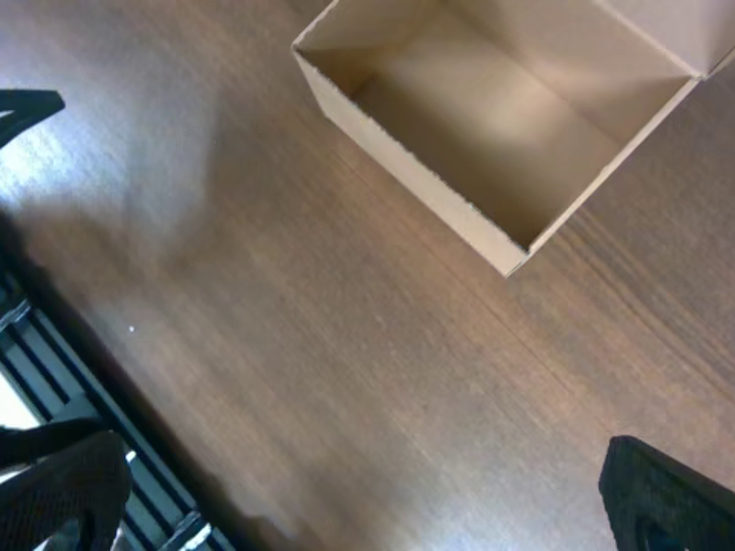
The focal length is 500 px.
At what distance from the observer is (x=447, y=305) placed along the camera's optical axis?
37.1 cm

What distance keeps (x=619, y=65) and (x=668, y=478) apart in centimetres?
29.9

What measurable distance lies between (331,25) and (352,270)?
6.73 inches

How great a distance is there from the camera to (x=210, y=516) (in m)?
0.37

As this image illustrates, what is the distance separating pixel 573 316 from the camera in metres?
0.36

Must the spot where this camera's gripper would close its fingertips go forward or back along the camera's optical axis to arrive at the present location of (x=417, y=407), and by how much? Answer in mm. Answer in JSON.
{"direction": "forward", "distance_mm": 271}

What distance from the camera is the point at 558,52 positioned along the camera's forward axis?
0.34 meters

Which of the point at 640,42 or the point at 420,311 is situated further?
the point at 420,311

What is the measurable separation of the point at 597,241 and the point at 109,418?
0.39 metres

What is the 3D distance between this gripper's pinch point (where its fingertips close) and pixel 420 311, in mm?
282

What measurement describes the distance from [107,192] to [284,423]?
0.25 m

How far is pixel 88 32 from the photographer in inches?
17.63

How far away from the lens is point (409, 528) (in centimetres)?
35.6

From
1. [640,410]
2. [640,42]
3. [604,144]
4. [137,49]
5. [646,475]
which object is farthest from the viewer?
[137,49]

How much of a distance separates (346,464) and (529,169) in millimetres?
260

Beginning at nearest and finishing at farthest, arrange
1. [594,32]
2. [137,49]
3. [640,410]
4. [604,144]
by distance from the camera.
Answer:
[594,32], [640,410], [604,144], [137,49]

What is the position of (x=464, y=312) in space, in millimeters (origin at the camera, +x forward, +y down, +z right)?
(369, 28, 72)

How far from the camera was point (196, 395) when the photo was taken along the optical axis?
0.39 metres

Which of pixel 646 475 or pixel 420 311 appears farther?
pixel 420 311

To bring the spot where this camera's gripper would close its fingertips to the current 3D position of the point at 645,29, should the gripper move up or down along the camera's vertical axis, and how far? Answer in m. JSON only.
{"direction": "up", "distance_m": 0.171}

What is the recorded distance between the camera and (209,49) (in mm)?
427

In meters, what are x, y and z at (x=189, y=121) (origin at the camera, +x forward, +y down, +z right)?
(0.421, -0.131, -0.152)

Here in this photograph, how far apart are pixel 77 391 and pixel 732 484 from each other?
0.48 metres

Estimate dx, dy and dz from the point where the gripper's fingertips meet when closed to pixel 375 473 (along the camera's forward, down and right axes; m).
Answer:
(0.269, 0.111, 0.006)

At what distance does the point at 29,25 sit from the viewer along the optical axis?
0.46m

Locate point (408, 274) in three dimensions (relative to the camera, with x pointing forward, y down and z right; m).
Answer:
(0.378, -0.001, 0.031)

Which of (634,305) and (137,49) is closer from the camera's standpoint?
(634,305)
